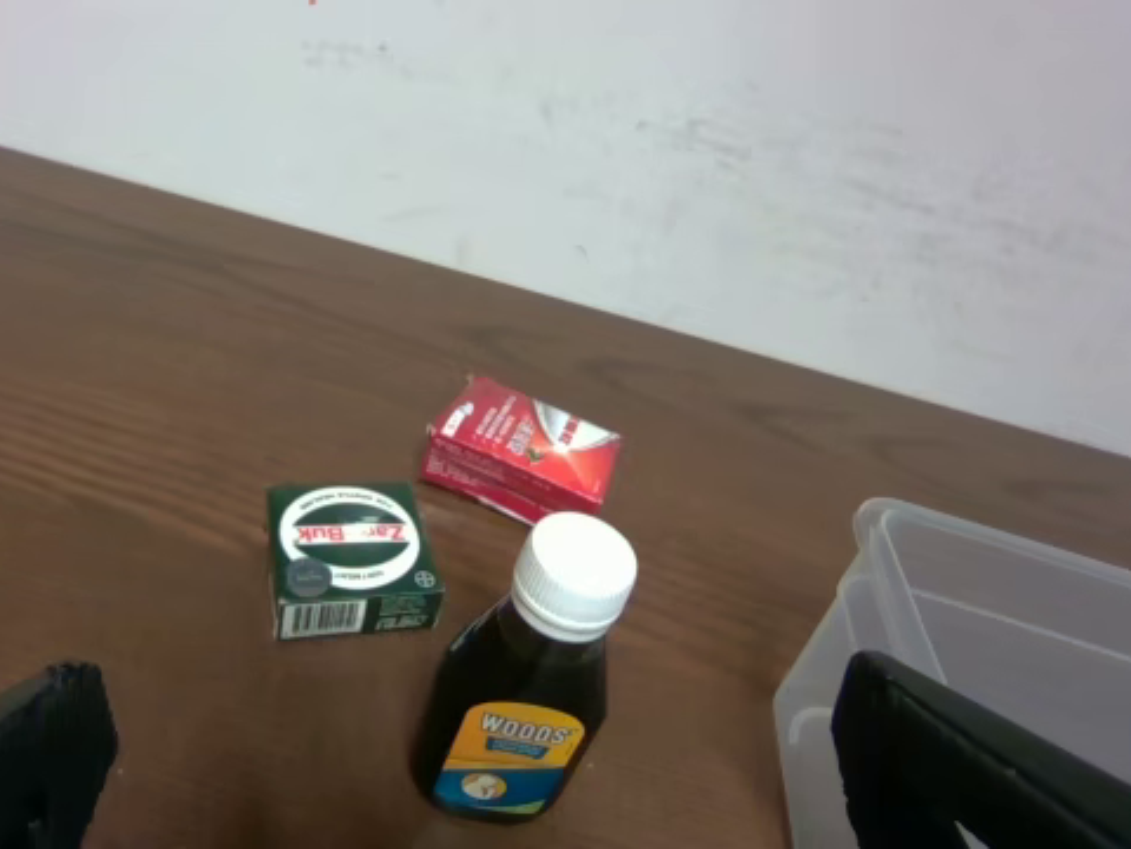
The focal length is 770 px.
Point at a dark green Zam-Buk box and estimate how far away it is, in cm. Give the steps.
Position in the image: (359, 586)
Opposite edges: (273, 563), (431, 554)
Size in the image = sqrt((431 - 273)^2 + (563 - 554)^2) = 158 px
True size ≈ 6.1 cm
Depth = focal length * true size / size in the image = 770 * 6.1 / 158 = 29.7 cm
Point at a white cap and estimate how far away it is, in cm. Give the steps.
Position in the image: (578, 564)
Opposite edges: (544, 635), (601, 521)
Size in the image = sqrt((601 - 544)^2 + (635 - 521)^2) = 127 px
True size ≈ 3.4 cm
Depth = focal length * true size / size in the image = 770 * 3.4 / 127 = 20.6 cm
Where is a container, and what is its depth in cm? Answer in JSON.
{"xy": [1054, 635], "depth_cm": 30.6}
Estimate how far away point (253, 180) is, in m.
0.583
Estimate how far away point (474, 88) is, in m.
0.519
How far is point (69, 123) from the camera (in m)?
0.582
